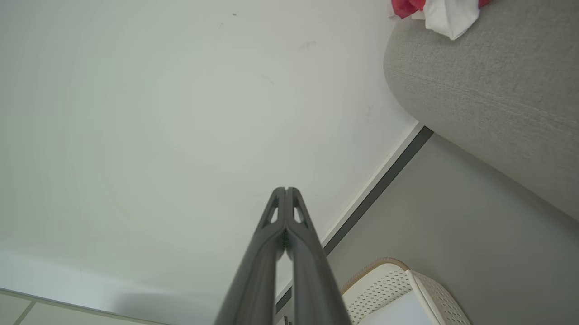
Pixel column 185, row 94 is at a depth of 52.6 cm.
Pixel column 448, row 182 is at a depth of 54.3 cm.
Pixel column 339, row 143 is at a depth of 62.9 cm.
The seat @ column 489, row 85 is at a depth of 19.7 cm.
